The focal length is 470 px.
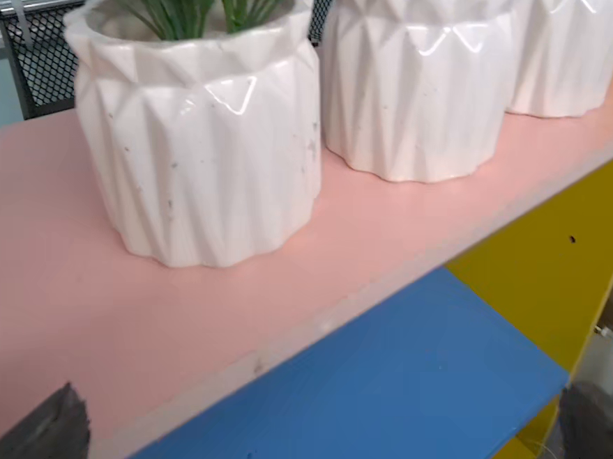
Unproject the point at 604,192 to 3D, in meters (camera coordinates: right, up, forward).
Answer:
(0.225, 0.028, 0.346)

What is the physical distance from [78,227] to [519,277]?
0.394m

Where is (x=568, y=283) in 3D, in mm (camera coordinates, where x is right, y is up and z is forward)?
(226, -41, 409)

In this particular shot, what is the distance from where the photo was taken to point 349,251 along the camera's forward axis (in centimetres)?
18.5

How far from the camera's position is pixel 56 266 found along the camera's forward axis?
0.599 feet

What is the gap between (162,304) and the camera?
16.8 centimetres

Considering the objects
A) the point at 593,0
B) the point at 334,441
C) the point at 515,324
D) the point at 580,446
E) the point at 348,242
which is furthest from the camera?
the point at 515,324

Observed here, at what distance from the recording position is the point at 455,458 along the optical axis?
1.307 feet

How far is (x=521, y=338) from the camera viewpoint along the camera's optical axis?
0.473 metres

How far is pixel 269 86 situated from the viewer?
0.147 metres

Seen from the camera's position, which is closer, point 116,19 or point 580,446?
point 580,446

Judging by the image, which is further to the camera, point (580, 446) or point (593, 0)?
point (593, 0)

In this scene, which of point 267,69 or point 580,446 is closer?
point 580,446

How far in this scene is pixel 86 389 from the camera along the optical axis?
0.480 ft

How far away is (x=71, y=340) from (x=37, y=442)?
0.260 feet

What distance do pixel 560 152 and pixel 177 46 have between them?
19.7 centimetres

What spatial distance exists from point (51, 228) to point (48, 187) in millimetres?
31

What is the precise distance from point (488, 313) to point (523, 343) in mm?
41

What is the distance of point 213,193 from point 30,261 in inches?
3.19

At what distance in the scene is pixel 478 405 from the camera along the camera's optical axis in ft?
1.406

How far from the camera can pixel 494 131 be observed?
21.5cm

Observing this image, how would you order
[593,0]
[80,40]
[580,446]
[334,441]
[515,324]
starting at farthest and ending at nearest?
[515,324]
[334,441]
[593,0]
[80,40]
[580,446]

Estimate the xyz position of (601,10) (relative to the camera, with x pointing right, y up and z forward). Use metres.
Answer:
(0.151, 0.105, 0.221)
